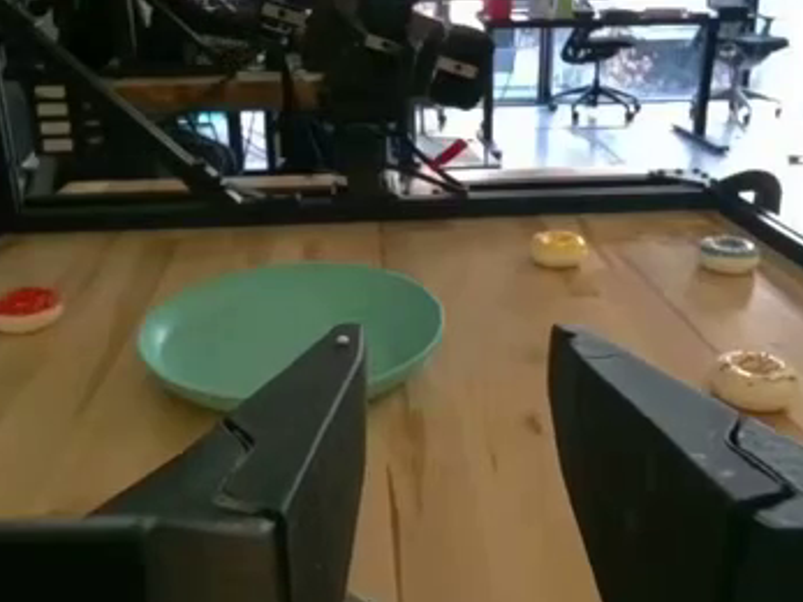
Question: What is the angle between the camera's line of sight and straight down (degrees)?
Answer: 65 deg

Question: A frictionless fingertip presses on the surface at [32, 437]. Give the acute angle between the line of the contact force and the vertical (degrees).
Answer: 0 deg

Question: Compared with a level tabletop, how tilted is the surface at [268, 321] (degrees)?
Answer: 5 deg

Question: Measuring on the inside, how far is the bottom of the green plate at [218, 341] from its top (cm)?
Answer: 2.0 cm

